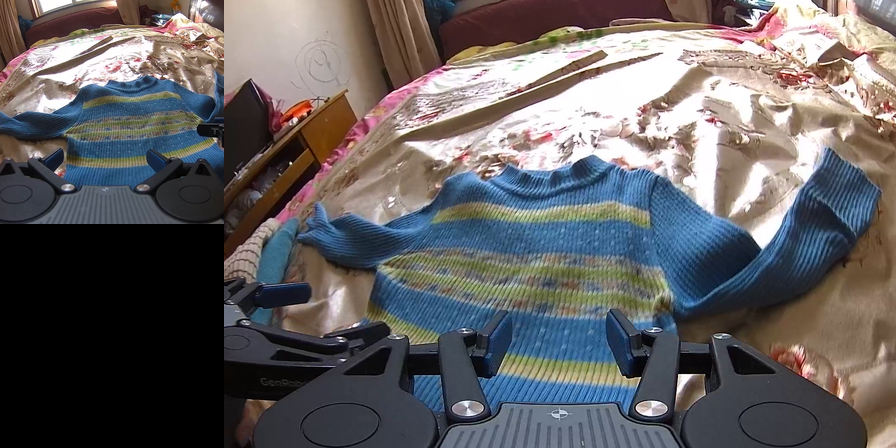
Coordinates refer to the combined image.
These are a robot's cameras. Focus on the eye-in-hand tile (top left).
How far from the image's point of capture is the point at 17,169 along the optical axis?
0.061m

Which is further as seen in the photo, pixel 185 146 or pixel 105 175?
pixel 185 146

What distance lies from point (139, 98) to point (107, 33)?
0.882m

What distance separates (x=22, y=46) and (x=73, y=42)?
4.929ft

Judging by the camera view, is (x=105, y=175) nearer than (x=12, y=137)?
Yes

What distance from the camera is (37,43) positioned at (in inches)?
59.03

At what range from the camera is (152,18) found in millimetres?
1447

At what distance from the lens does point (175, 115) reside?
0.289 meters

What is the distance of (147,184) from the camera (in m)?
0.060

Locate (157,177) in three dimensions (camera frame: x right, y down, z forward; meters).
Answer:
(0.028, 0.038, 0.066)

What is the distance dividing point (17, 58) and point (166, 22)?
5.371 feet

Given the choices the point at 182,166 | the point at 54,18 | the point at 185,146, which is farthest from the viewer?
the point at 54,18

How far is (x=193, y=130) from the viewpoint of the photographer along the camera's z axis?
25.4cm

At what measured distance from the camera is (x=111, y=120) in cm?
29.7

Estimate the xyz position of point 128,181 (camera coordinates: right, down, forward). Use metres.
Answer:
(0.028, 0.114, 0.189)

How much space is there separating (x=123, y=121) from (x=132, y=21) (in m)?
2.015

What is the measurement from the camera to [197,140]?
234 mm
